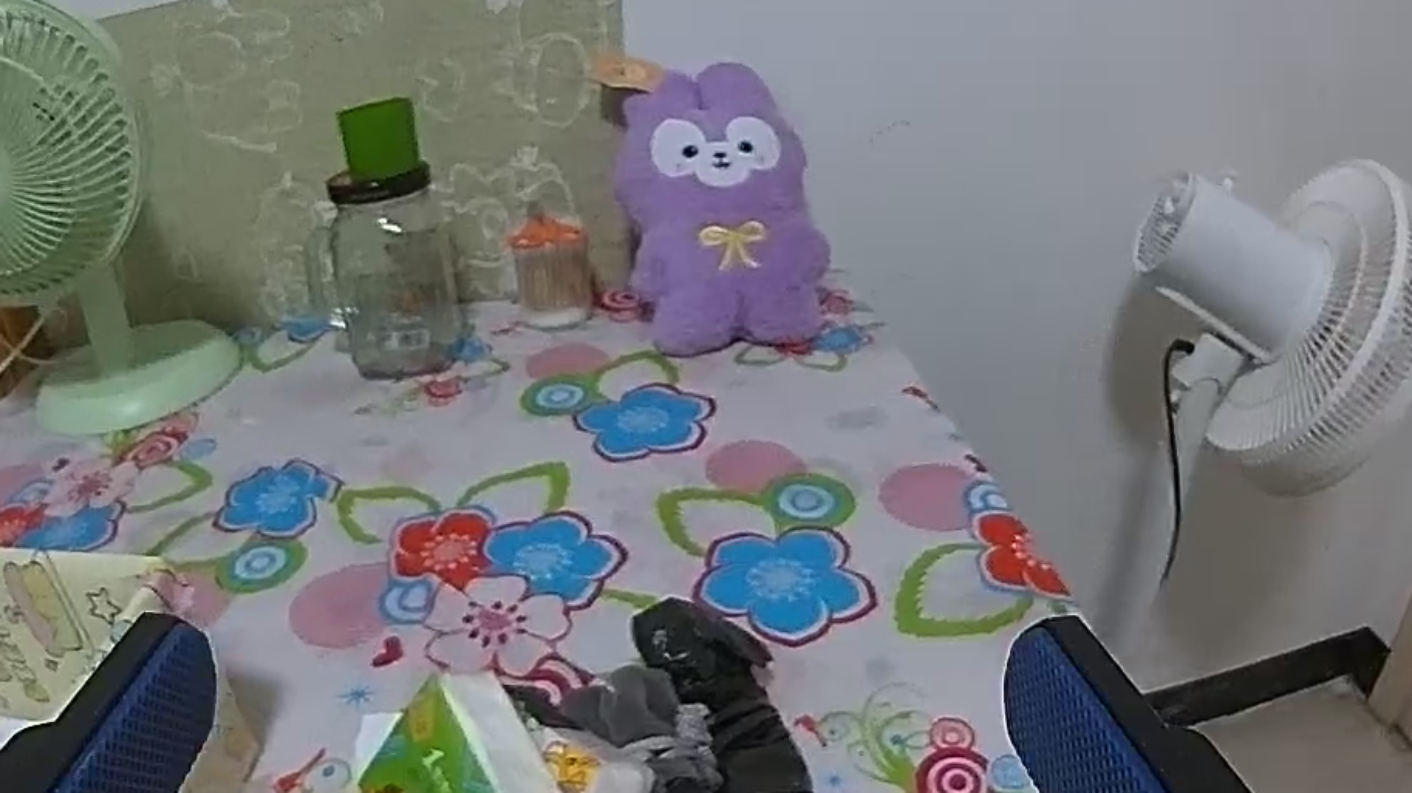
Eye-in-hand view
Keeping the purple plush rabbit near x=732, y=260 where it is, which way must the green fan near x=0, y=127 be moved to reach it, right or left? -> Right.
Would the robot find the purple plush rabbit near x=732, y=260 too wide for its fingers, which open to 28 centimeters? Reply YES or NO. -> NO.
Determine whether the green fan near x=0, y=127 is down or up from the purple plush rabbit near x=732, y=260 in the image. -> Up.
